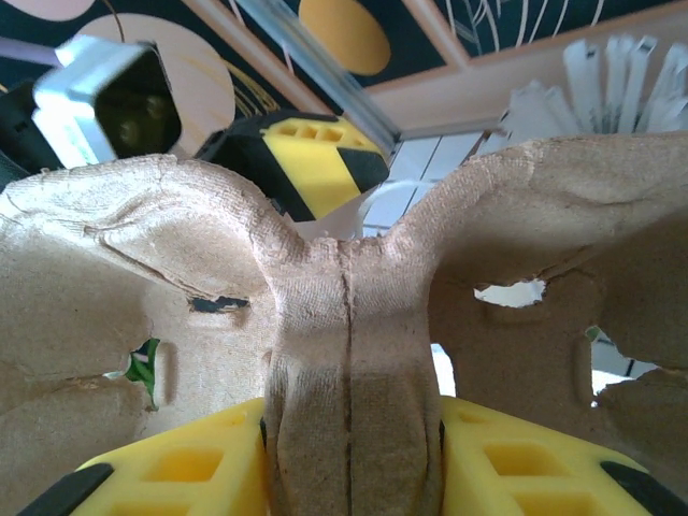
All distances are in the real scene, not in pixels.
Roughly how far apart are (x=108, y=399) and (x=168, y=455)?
62mm

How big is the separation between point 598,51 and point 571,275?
33.5 centimetres

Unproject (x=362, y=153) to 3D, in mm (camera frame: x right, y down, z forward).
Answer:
(9, -51, 197)

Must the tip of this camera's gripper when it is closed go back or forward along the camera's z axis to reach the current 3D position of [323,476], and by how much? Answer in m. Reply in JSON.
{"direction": "back", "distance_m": 0.022}

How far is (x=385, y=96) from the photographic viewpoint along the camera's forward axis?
2.697 ft

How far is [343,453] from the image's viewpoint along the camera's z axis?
71 mm

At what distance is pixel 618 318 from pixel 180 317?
0.371 feet

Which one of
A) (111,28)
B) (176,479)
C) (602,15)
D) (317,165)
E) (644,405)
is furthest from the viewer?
(111,28)

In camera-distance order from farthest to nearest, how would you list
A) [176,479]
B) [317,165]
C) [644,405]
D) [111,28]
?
[111,28]
[317,165]
[644,405]
[176,479]

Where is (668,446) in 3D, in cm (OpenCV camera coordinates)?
(6.8, 3.8, 8.8)

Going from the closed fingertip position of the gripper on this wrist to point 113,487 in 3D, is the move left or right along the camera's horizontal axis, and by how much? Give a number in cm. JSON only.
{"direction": "left", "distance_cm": 3.4}

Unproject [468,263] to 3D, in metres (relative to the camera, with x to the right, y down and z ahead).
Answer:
(0.030, 0.000, 0.104)

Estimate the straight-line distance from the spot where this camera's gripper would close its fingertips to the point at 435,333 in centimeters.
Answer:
3.1

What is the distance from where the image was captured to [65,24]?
0.564 m

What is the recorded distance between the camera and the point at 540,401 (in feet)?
0.345

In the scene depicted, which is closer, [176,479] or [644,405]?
[176,479]

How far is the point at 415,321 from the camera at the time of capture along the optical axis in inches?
2.94

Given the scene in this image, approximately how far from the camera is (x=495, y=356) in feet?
0.354

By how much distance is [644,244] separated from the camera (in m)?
0.094

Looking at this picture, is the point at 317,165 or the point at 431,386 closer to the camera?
the point at 431,386

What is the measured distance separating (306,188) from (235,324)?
128mm

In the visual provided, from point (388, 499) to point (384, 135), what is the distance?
2.952 feet

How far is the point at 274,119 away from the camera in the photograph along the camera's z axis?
221mm

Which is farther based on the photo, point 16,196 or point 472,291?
point 472,291

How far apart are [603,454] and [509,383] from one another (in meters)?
0.044

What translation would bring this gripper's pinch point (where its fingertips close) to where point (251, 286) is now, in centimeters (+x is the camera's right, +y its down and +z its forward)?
(-2.5, -2.8, 1.3)

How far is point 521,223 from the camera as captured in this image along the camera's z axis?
0.090 meters
